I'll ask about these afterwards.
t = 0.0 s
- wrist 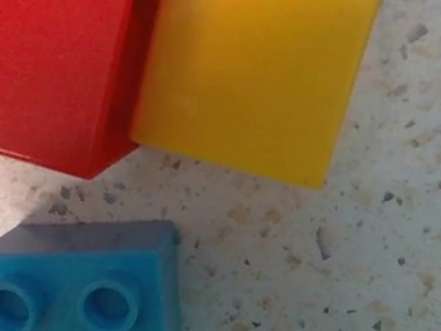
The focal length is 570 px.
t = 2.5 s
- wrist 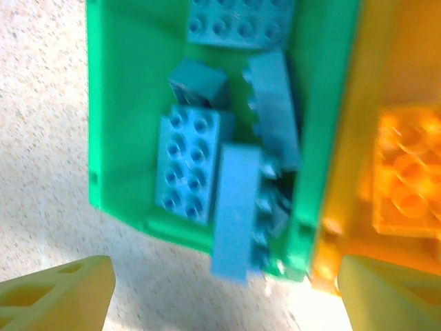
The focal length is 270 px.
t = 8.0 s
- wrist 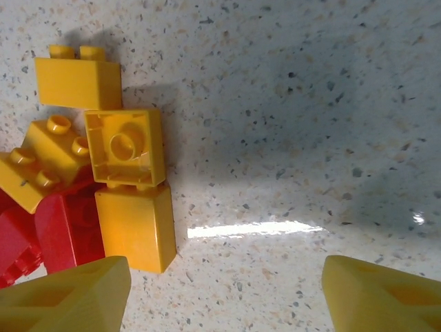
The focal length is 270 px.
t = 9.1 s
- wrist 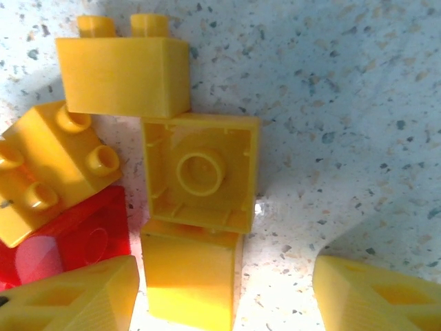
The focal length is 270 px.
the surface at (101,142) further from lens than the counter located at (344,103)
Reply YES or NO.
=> YES.
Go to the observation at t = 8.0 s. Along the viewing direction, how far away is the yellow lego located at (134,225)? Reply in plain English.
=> The distance between the camera and the yellow lego located at (134,225) comes out to 0.121 m.
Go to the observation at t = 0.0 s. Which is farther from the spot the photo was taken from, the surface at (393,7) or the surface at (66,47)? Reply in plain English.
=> Between the surface at (393,7) and the surface at (66,47), the one lying at greater depth is the surface at (393,7).
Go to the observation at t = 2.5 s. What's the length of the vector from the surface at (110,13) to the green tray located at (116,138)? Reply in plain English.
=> The distance of the surface at (110,13) from the green tray located at (116,138) is about 0.064 m.
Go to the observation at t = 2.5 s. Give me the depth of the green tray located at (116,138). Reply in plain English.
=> The image puts the green tray located at (116,138) at a depth of 0.153 m.
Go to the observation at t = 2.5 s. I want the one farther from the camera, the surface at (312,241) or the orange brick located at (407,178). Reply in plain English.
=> When the surface at (312,241) and the orange brick located at (407,178) are compared by camera distance, the farther is the orange brick located at (407,178).
